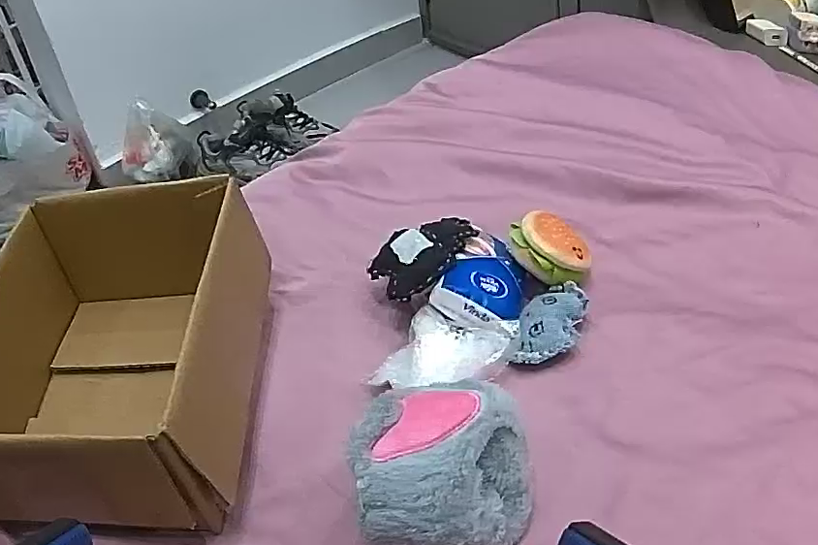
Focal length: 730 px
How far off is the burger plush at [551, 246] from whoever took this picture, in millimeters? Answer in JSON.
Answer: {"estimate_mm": 414}
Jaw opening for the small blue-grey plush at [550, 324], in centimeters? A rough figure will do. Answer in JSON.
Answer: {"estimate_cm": 4}
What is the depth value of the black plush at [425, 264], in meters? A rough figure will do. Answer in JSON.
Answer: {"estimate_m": 0.42}
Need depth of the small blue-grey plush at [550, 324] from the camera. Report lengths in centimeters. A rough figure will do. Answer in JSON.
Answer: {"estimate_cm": 40}
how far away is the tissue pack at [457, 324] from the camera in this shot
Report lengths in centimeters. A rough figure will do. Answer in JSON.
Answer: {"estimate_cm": 42}
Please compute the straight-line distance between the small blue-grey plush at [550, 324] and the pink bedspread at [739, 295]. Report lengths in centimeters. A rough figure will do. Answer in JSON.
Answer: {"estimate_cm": 13}
